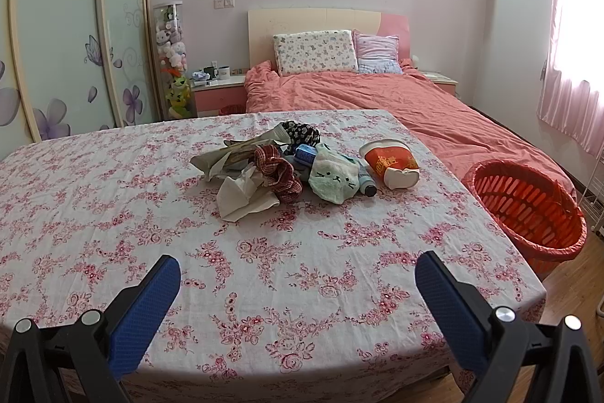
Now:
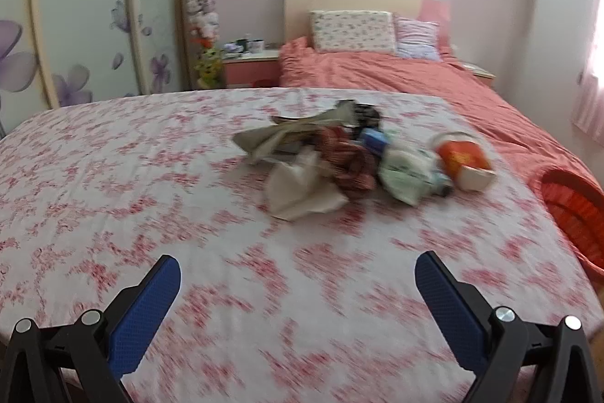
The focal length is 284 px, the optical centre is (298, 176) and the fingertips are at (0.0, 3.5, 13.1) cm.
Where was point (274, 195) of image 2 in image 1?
[222, 203]
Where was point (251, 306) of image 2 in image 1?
[205, 285]
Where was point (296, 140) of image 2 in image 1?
[242, 159]
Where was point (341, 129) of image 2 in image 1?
[272, 146]
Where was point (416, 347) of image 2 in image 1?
[335, 312]
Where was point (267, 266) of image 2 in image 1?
[217, 256]
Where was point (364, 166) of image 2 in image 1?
[288, 174]
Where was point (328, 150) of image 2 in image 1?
[262, 164]
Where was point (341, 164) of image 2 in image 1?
[270, 174]
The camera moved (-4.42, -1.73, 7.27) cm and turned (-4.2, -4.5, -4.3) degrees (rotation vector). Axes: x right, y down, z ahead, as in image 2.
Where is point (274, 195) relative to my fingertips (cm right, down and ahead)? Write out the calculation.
Match in image 1: (222, 203)
Lens distortion: too large to triangulate
Depth by eye ≈ 28.6 cm
Right of the camera = (x − centre x) × depth / focal length = (274 − 298) × 28.6 / 284 = -2.4 cm
Down from the camera = (y − centre y) × depth / focal length = (195 − 176) × 28.6 / 284 = 1.9 cm
Offset = (right, down, depth) − fingertips = (-2.4, 1.9, 28.6) − (0.0, 3.5, 13.1) = (-2.4, -1.6, 15.5) cm
Would the fingertips close on that exact spot? no
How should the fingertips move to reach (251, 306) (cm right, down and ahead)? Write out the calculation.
Match in image 1: (205, 285)
Lens distortion: noticeable, but triangulation still works here
With the camera's turn undone = (205, 285) rotated by (4.2, 4.5, 4.3) degrees = (224, 254)
Disparity in y = 254 − 306 = -52 px
Pixels from centre = 254 − 176 = 78 px
Depth = (focal length × move down − pixels from centre × move ahead) / disparity = (284 × (-1.73) − 78 × 7.27) / (-52) = (-491.32 − 567.06) / (-52) = -1058.38 / (-52) = 20.4 cm
Right of the camera ≈ -3.7 cm
Down from the camera ≈ 10.2 cm
Offset = (right, down, depth) − fingertips = (-3.7, 10.2, 20.4) − (0.0, 3.5, 13.1) = (-3.7, 6.7, 7.3) cm
Would the fingertips close on that exact spot? no
